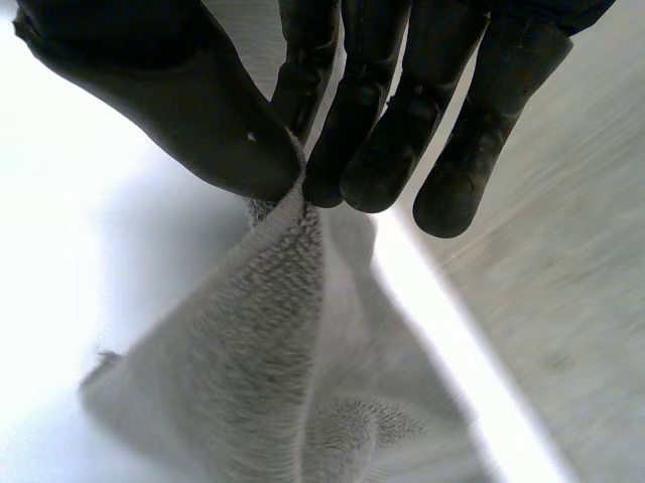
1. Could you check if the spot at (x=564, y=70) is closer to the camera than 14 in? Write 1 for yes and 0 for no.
0
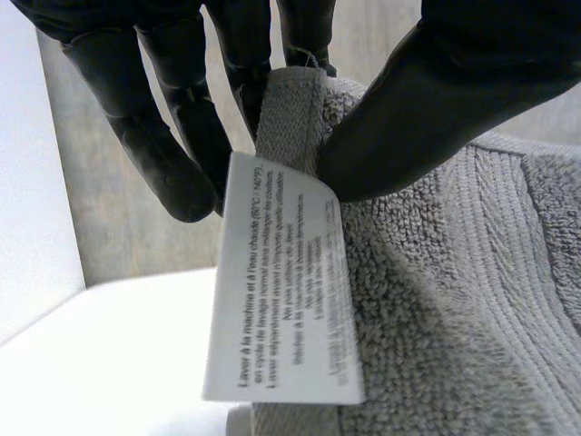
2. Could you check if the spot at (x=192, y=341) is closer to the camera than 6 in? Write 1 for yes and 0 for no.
0
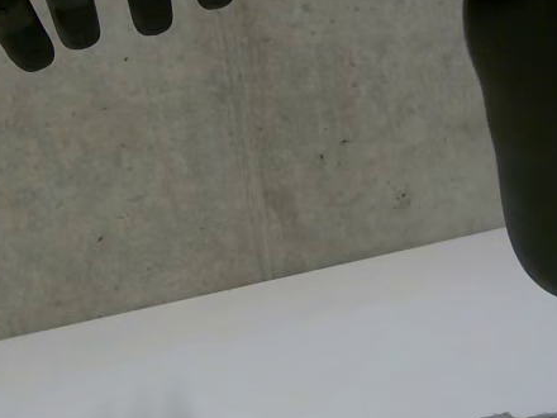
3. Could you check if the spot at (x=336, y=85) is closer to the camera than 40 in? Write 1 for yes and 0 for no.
1
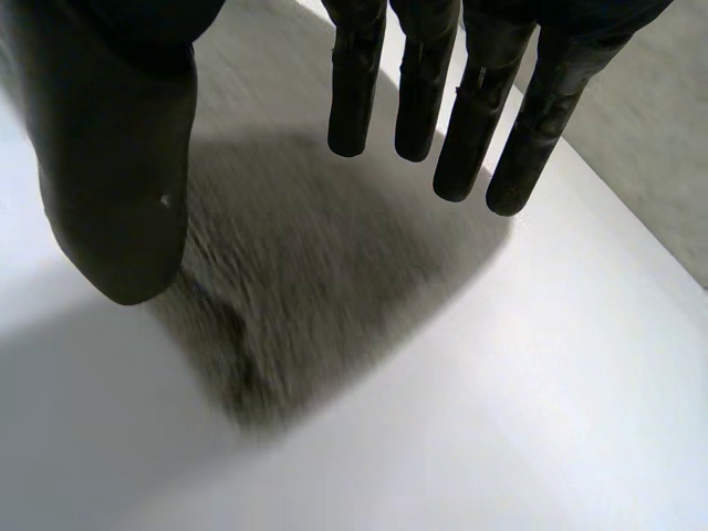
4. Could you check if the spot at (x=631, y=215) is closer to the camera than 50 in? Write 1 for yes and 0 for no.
1
